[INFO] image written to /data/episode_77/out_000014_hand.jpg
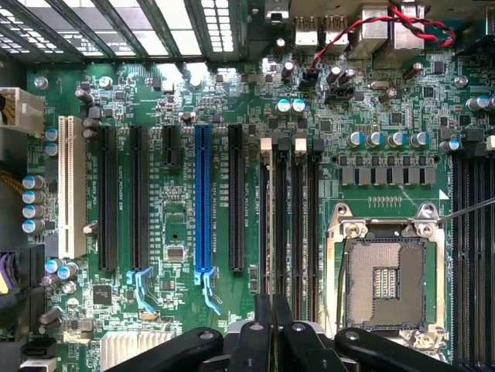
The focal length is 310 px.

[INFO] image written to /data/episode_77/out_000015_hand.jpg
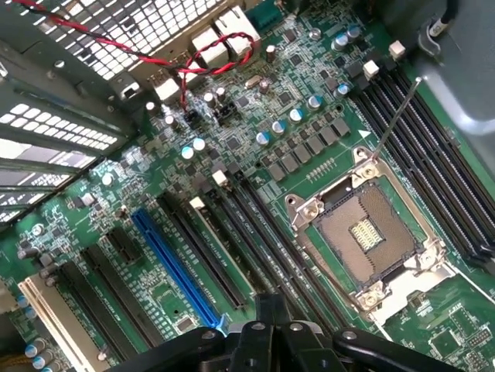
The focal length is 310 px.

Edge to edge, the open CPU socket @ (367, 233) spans 7.7 cm.
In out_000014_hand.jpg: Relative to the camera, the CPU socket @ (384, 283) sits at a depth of 19.3 cm.
